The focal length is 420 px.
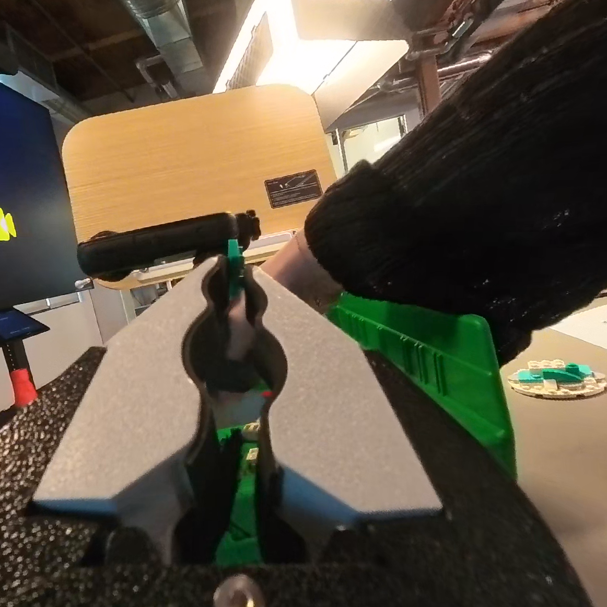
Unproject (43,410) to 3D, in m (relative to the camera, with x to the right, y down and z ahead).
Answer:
(-0.050, 0.020, 0.072)

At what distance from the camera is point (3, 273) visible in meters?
1.459

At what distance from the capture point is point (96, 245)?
0.847 ft

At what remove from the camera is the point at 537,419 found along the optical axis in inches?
12.90

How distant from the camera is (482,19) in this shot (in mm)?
4547

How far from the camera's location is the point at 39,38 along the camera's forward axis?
136.42 inches

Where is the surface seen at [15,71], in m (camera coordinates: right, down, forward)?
(-1.272, -1.019, 1.675)

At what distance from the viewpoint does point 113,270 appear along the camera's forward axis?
26.7 centimetres

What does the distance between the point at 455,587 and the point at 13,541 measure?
0.060 meters

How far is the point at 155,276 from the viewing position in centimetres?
48.4

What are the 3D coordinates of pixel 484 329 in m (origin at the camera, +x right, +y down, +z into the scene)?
(0.084, 0.013, 0.221)

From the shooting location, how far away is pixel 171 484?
65 mm

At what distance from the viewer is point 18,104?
5.784 feet

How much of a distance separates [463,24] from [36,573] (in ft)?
18.059
